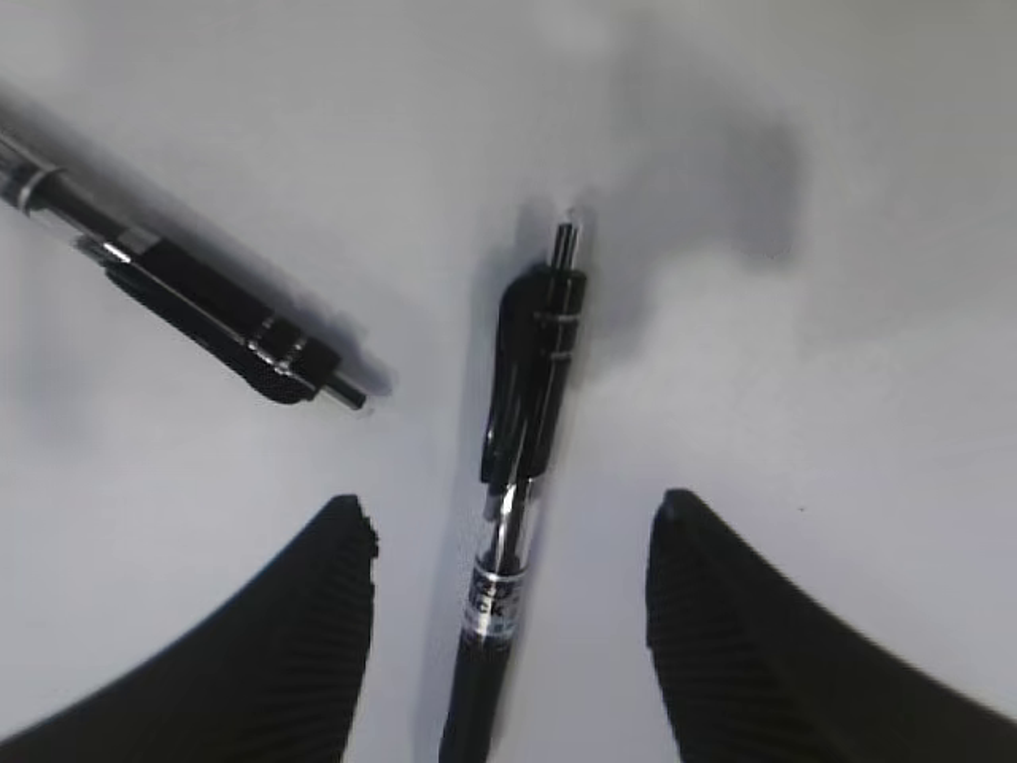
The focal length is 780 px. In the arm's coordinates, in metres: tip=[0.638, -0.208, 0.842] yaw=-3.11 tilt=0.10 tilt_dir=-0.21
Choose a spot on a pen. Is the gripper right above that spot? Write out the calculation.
Pen: pixel (288, 364)
Where the gripper would land: (519, 405)
Offset right in the picture ≈ -0.048 m
Offset up in the picture ≈ 0.007 m
Picture right, in the arm's axes = (cos(yaw), sin(yaw)) = (cos(-3.11), sin(-3.11)) = (-1.000, -0.032)
Picture up, in the arm's axes = (-sin(yaw), cos(yaw)) = (0.032, -1.000)
Move = offset right × picture right + offset up × picture up = -0.048 × (-1.000, -0.032) + 0.007 × (0.032, -1.000) = (0.048, -0.005) m
Target = tip + move = (0.638, -0.208) + (0.048, -0.005) = (0.686, -0.213) m
Length of the move = √(0.048² + (-0.005)²) = 0.048 m
Lined up (within 0.02 m)? 0.048 ≥ 0.02, so no
